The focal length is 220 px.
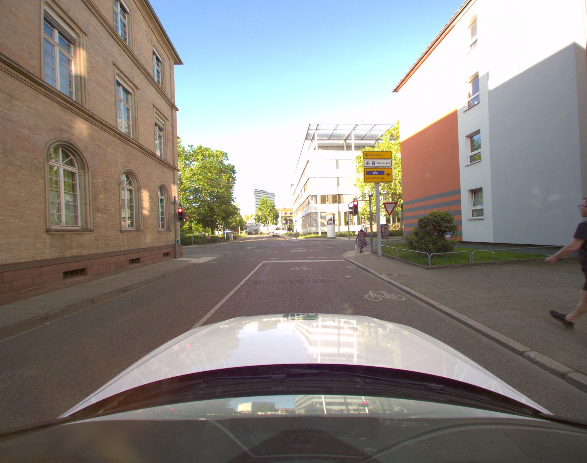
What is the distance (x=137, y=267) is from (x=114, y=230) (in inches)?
79.7

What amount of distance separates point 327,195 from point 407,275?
4659 centimetres

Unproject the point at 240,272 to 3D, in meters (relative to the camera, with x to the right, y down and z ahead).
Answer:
(-2.22, 1.63, 8.59)

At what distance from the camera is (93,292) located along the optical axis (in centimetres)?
622

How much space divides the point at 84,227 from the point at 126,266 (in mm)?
2422

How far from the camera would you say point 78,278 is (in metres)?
7.16

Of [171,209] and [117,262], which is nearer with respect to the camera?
[117,262]

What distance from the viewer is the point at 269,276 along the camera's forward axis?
24.8ft

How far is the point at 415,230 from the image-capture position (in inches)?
373

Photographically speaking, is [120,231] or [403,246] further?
[403,246]

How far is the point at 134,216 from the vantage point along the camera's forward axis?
1068 cm

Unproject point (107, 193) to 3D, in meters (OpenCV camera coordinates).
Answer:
(-7.54, -1.42, 8.69)

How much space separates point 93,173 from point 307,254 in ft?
35.1

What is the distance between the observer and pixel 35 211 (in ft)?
19.9

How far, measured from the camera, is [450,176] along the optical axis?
490 inches

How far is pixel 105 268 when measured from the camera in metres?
8.38

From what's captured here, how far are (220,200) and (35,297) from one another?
3321cm

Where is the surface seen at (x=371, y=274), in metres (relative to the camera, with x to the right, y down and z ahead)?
(2.64, 1.56, 7.88)

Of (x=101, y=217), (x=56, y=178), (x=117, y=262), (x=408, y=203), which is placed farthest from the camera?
(x=408, y=203)

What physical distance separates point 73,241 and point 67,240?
23cm

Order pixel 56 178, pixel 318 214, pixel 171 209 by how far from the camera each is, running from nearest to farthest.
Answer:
pixel 56 178 < pixel 171 209 < pixel 318 214

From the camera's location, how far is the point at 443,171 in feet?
42.5
